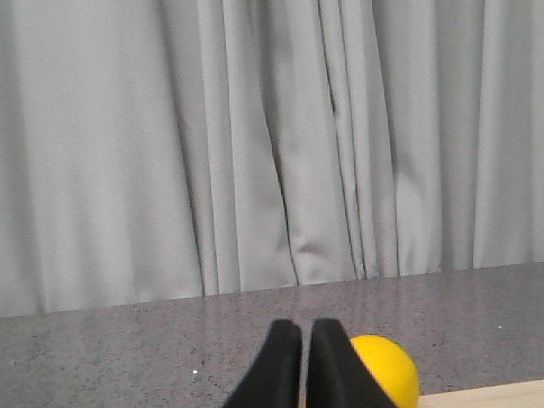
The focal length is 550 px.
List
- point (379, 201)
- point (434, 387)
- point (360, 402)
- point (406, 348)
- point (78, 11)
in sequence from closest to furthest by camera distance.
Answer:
point (360, 402)
point (434, 387)
point (406, 348)
point (78, 11)
point (379, 201)

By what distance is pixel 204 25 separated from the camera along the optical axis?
646 millimetres

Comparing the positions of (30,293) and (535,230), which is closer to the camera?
(30,293)

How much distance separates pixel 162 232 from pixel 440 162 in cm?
37.6

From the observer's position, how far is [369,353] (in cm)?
35.7

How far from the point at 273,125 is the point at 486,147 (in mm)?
291

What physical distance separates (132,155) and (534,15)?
0.57 metres

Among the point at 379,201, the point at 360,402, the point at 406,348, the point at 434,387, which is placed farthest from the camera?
the point at 379,201

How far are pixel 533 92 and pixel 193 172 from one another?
0.49 metres

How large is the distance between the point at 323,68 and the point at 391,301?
29.8 cm

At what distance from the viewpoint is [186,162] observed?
70.9 centimetres

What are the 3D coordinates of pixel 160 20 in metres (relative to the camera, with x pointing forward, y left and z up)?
(0.663, 0.131, 0.215)

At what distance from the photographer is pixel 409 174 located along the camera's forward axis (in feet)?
2.45

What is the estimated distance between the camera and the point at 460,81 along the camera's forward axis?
2.432 ft

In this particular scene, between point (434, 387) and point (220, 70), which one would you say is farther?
point (220, 70)

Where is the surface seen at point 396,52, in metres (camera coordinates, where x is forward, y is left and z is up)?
(0.722, -0.164, 0.200)

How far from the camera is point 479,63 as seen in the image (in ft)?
2.39

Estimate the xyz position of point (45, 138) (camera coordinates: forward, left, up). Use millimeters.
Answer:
(691, 272, 79)

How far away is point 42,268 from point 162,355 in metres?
0.24

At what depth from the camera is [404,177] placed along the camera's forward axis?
753 millimetres

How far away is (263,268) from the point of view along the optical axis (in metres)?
0.73

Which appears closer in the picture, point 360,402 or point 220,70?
point 360,402

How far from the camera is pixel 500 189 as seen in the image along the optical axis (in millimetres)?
761
